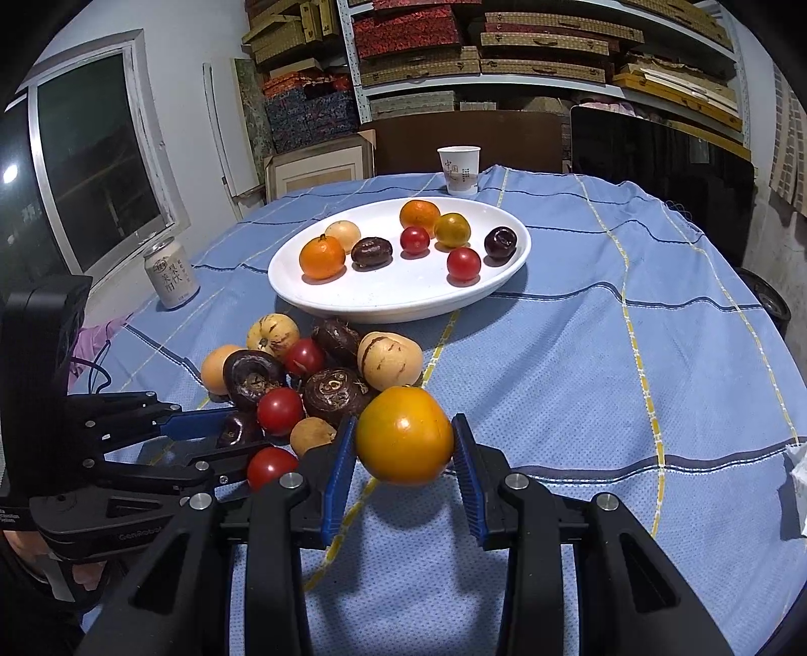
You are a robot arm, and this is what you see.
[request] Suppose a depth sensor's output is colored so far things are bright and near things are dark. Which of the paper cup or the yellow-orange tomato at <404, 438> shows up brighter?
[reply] the paper cup
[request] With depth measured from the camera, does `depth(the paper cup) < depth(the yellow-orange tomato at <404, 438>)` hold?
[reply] no
